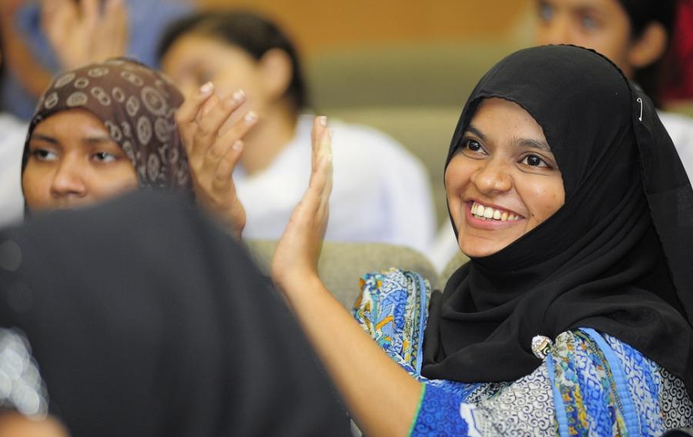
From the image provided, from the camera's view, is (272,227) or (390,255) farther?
(272,227)

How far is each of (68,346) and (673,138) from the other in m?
3.71

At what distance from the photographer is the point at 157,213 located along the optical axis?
184 centimetres

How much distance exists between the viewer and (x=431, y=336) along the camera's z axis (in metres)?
3.52

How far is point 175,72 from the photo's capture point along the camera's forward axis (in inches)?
252

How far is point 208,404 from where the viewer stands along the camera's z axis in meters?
1.70

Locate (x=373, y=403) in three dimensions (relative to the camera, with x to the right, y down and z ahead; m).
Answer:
(0.04, 0.26, 3.05)

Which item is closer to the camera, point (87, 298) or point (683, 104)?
point (87, 298)

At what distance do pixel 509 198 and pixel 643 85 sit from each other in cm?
271

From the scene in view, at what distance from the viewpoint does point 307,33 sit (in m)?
11.2

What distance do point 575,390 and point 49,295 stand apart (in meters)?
1.41

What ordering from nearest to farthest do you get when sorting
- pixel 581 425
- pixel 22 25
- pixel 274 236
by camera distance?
1. pixel 581 425
2. pixel 274 236
3. pixel 22 25

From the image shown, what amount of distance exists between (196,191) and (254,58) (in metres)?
2.58

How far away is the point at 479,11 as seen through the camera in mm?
11043

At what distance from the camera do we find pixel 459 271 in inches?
147

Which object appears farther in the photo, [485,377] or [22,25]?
[22,25]

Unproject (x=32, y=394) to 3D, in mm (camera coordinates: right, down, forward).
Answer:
(-244, 137, 1673)

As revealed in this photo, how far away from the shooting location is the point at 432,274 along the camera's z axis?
164 inches

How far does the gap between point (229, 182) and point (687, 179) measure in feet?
2.98

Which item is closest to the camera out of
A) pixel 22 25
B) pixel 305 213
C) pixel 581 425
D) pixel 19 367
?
pixel 19 367

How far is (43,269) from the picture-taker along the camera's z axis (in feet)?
5.57

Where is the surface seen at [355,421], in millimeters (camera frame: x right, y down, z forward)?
(13, 295, 3109)

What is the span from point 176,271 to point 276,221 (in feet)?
13.5
